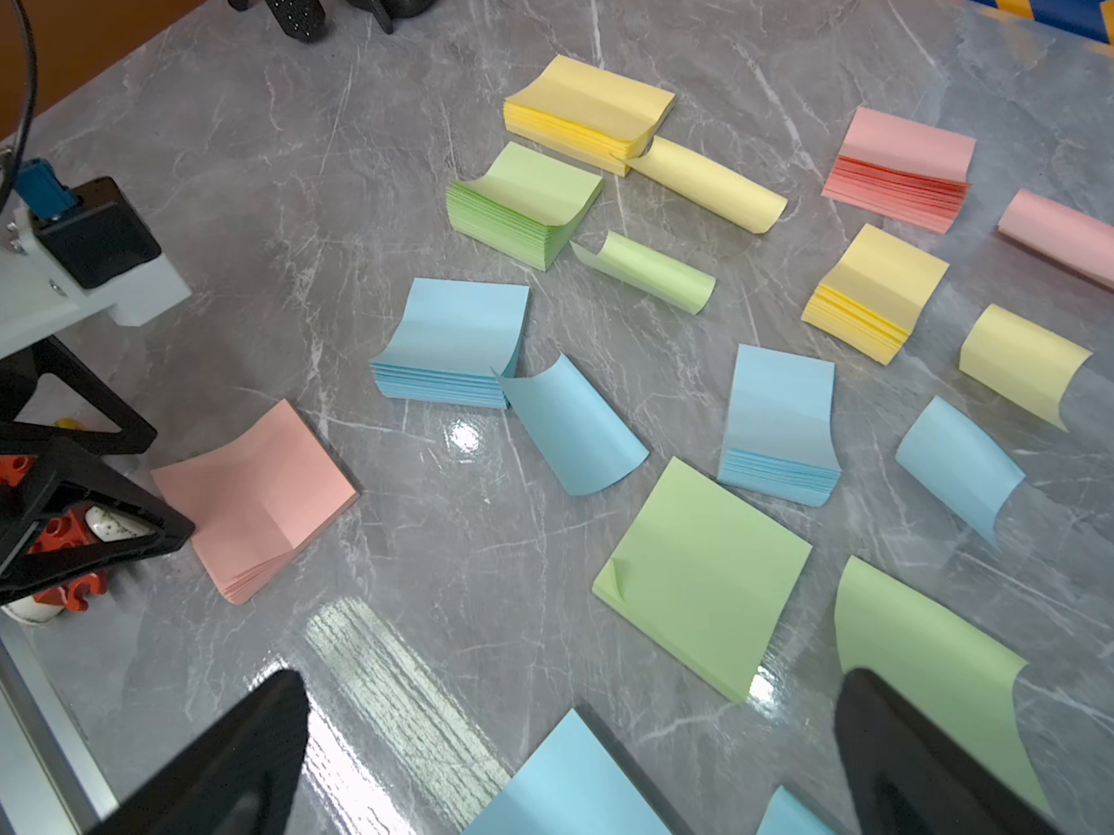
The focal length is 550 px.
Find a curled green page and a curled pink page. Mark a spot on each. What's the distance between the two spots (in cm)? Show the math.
Curled green page: at (628, 261), depth ≈ 33.6 cm
Curled pink page: at (1100, 251), depth ≈ 31.3 cm
Difference in the image plane ≈ 26.9 cm
Depth difference = 33.6 - 31.3 = 2.3 cm
Total distance = sqrt(difference in the image plane^2 + depth difference^2) = sqrt(26.9^2 + 2.3^2) = 27.0 cm
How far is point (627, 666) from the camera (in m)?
0.255
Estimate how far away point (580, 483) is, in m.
0.291
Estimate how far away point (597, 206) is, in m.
0.376
